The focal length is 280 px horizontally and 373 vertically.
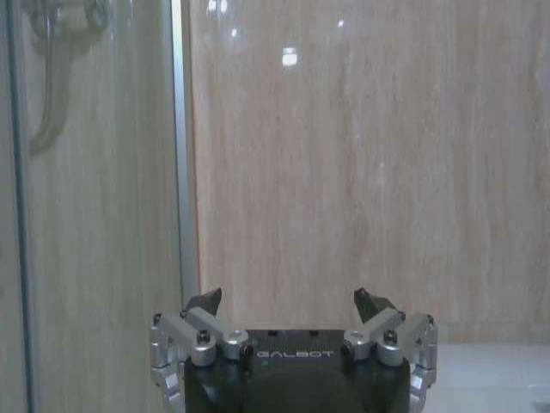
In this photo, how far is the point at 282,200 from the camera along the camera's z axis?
0.556 m

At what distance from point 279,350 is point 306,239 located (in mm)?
436

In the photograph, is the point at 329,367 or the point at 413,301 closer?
the point at 329,367

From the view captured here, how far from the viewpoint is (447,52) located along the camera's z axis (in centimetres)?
51.7

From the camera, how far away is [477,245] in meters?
0.531

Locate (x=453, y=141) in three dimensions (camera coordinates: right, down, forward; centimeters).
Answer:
(33.5, -10.8, 52.4)

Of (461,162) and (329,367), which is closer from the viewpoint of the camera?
(329,367)

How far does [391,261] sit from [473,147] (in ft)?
0.735

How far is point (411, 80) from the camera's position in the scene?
1.723 ft

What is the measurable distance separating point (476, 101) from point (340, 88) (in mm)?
255

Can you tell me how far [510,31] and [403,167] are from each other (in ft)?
0.874

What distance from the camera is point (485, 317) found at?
534 mm

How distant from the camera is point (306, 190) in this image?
1.814 ft

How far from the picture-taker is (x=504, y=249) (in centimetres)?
52.7

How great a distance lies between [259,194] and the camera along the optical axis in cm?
55.6

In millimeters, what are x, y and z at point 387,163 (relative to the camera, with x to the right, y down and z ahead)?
(212, -78, 538)

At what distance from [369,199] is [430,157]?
0.421 ft

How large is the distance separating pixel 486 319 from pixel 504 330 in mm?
36

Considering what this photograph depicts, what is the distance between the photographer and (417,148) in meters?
0.531

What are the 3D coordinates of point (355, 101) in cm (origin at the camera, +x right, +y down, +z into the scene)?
(15.0, -16.7, 53.7)
